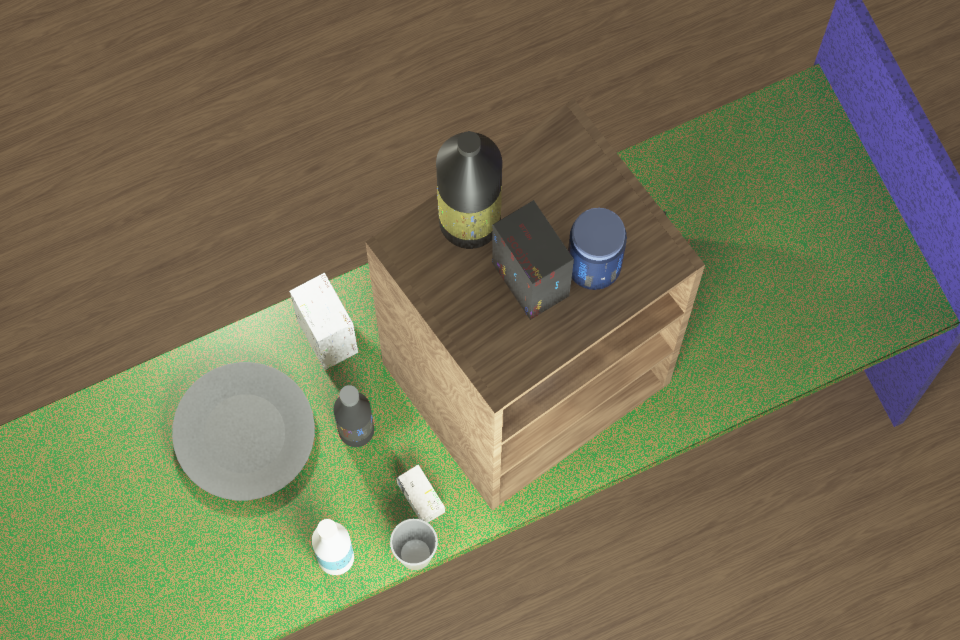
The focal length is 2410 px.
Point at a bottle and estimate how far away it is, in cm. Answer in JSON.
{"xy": [353, 417], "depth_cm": 383.5}
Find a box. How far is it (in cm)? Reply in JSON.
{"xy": [324, 321], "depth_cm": 386.9}
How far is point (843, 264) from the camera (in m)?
4.080
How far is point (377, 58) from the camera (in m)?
4.937
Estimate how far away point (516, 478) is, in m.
3.961
